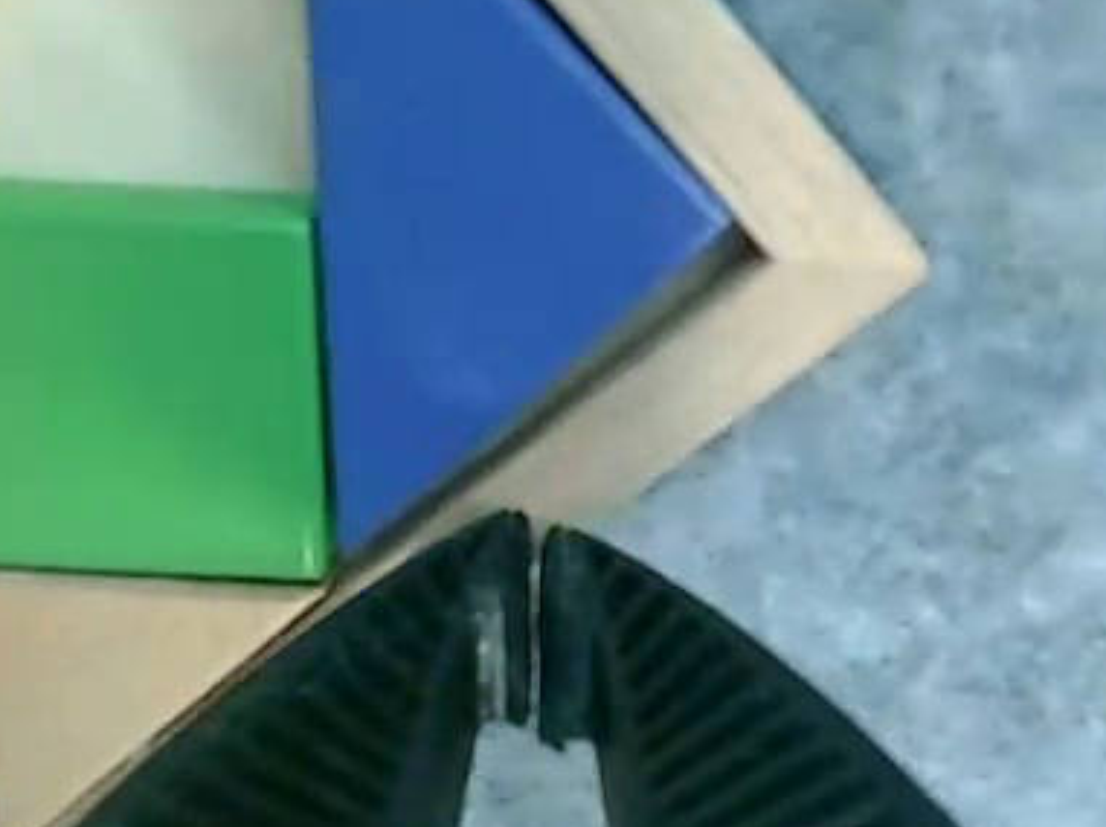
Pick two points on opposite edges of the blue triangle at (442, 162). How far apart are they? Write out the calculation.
Actual size ~ 2.9 cm
Opposite edges: (317, 168), (671, 152)
Apparent size = sqrt((671 - 317)**2 + (168 - 152)**2) = 354 px
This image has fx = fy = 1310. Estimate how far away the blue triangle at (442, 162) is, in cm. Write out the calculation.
Distance = focal length * actual size / apparent size = 1310 * 2.9 / 354 = 10.7 cm
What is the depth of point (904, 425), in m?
0.125
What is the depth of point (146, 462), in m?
0.117
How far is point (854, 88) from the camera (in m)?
0.113
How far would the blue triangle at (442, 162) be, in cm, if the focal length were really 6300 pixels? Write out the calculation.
Distance = focal length * actual size / apparent size = 6300 * 2.9 / 354 = 51.6 cm
